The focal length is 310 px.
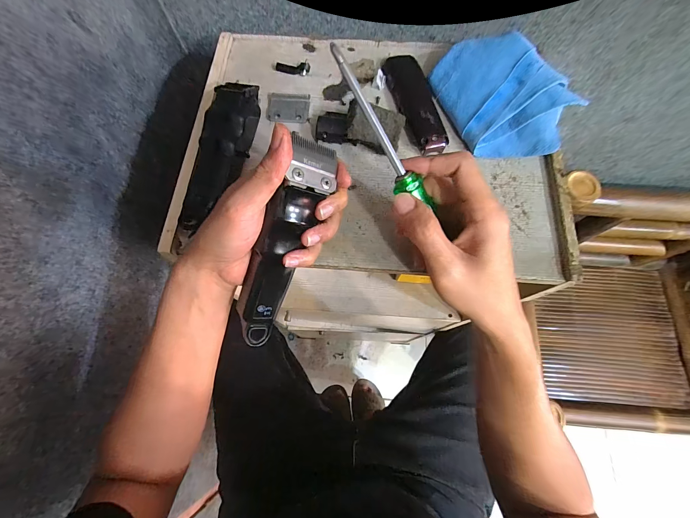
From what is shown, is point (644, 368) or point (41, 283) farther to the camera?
point (644, 368)

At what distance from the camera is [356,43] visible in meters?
0.387

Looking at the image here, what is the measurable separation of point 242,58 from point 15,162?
0.851 ft

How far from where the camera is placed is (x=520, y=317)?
24.4cm

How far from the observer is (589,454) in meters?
1.097

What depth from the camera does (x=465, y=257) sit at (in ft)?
0.738

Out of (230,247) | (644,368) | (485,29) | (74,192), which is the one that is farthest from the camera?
(644,368)

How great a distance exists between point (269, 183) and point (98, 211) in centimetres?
30.9

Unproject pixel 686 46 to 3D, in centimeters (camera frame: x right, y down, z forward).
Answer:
(43.9, -27.3, 39.4)

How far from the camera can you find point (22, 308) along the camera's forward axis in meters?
0.304

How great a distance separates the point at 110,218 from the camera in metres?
0.404

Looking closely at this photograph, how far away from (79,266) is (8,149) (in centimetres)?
13.5

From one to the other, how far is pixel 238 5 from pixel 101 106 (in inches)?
8.48

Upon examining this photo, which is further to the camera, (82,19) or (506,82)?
(82,19)

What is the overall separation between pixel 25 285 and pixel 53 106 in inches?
7.35

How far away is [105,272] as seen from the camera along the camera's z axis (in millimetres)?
402

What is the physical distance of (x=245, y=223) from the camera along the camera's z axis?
222 millimetres

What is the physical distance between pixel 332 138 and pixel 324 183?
0.384ft

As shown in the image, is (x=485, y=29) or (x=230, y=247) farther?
(x=485, y=29)

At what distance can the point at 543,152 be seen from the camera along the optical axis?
0.318 m

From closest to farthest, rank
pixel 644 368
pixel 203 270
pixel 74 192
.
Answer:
pixel 203 270 < pixel 74 192 < pixel 644 368

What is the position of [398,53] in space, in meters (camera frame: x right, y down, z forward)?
(0.066, -0.254, 0.380)

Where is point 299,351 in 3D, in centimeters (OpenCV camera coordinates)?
(-16.8, 33.8, 112.2)
